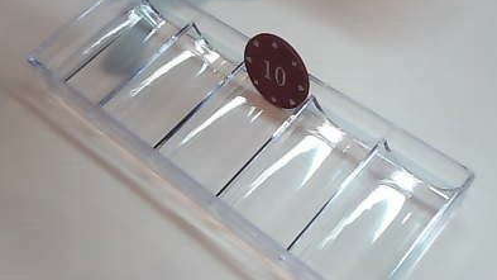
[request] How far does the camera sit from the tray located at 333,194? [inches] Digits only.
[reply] 10.2
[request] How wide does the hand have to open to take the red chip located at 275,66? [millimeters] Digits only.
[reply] 38
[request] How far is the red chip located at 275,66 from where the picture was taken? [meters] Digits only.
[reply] 0.265
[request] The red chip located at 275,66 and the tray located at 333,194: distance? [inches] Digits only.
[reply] 2.5
